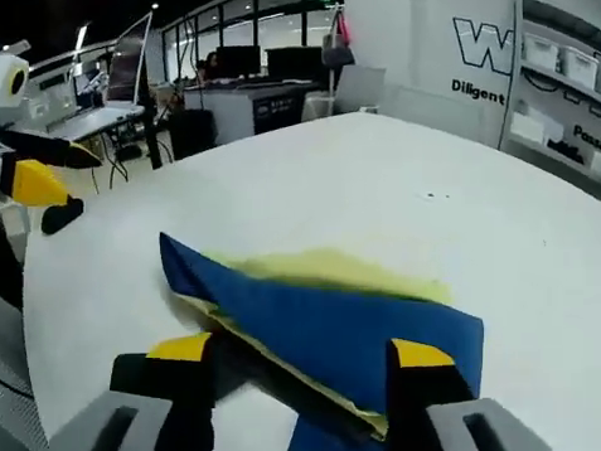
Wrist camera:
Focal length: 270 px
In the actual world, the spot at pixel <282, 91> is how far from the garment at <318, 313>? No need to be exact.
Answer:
Somewhere around 224 centimeters.
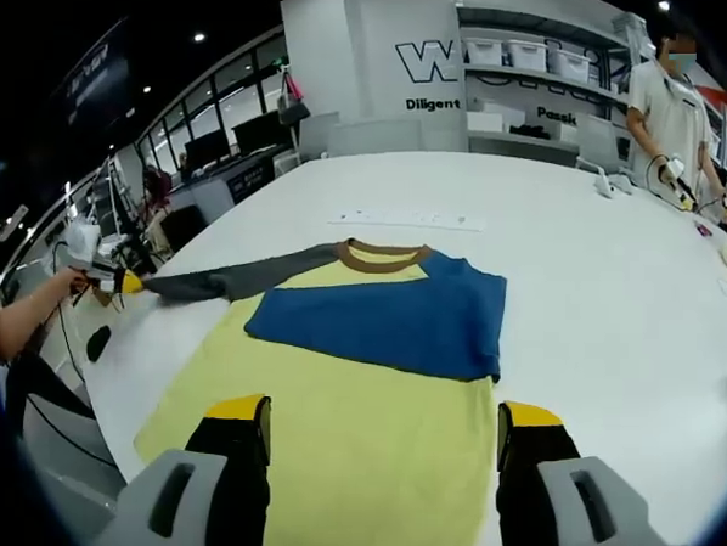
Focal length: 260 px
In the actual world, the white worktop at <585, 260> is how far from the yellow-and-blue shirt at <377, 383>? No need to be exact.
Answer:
Somewhere around 36 centimeters.
